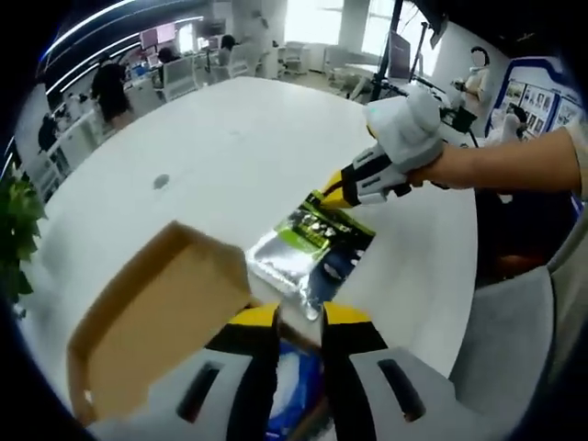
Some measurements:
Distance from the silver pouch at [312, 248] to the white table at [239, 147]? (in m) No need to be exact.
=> 0.27 m
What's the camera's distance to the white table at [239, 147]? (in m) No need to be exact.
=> 0.38 m
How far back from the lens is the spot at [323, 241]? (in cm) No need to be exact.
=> 26 cm
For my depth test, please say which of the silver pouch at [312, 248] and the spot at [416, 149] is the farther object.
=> the silver pouch at [312, 248]
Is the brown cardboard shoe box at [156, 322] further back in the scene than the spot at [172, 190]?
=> no
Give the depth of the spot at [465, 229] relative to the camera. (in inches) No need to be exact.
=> 12 in
